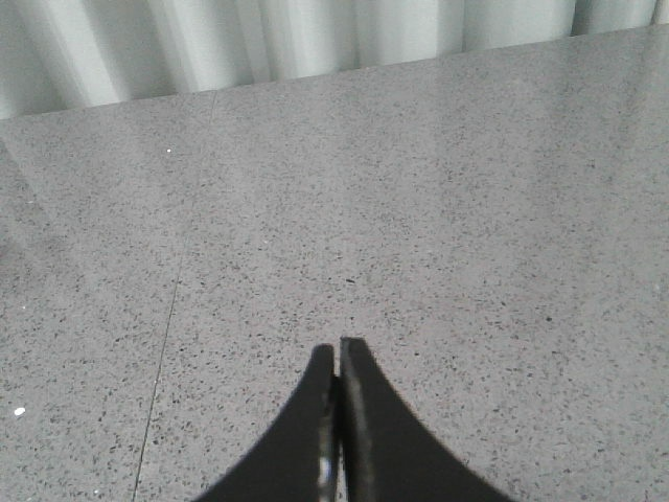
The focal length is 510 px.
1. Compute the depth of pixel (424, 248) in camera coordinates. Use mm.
~376 millimeters
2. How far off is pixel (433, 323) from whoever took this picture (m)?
~0.320 meters
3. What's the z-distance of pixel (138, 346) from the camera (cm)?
~33.1 centimeters
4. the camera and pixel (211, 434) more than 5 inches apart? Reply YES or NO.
YES
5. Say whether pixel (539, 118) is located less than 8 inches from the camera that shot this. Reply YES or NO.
NO
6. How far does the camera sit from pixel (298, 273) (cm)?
~36.9 centimeters
